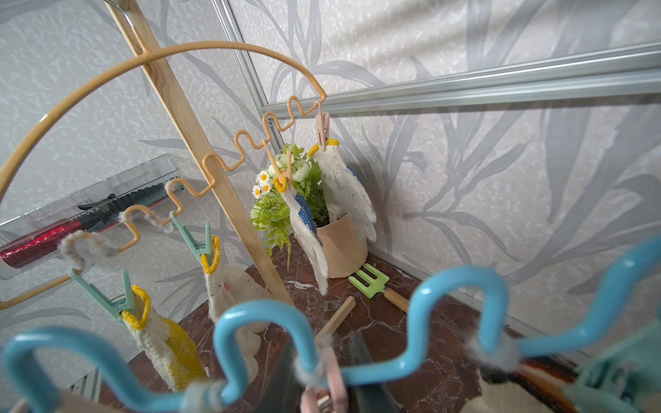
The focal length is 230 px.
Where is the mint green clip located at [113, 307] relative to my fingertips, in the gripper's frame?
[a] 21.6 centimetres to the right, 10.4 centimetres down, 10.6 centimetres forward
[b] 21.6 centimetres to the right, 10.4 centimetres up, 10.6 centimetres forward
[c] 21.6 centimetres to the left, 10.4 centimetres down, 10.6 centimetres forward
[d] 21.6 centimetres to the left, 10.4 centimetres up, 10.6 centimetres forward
[c]
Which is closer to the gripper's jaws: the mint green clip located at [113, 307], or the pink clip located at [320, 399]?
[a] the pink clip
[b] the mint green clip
[a]
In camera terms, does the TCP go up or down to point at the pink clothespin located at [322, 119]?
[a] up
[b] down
[a]
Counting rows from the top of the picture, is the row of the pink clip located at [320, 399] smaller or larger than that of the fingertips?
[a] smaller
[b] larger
[b]
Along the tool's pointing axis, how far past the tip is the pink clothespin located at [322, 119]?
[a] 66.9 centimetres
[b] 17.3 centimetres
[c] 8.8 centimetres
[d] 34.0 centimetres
[d]
